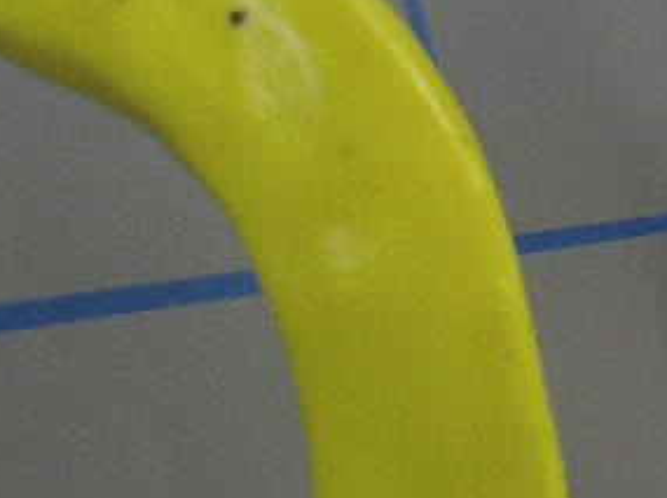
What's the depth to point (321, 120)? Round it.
12 cm.

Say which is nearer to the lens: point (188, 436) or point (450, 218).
Point (450, 218).

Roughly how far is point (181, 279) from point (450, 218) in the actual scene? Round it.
30 cm.

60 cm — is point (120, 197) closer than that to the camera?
Yes.

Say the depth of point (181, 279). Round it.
42 cm.

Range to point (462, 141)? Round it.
13 cm.

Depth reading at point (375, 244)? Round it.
12 cm.

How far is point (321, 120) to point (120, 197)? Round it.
30 cm.

